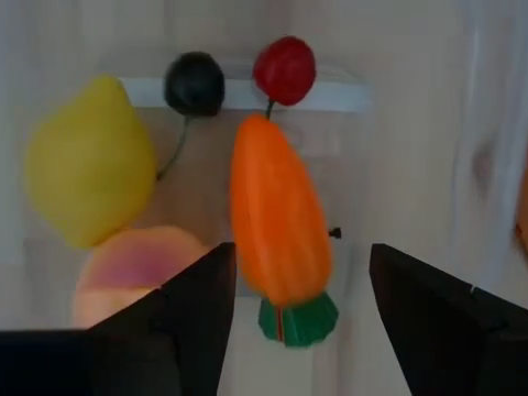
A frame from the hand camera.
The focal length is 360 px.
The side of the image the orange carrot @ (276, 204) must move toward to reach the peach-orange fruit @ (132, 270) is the left.
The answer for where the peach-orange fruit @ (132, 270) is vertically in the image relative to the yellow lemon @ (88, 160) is down.
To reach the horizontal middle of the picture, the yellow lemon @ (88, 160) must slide right.
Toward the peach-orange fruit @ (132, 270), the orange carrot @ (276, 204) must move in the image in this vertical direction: down.
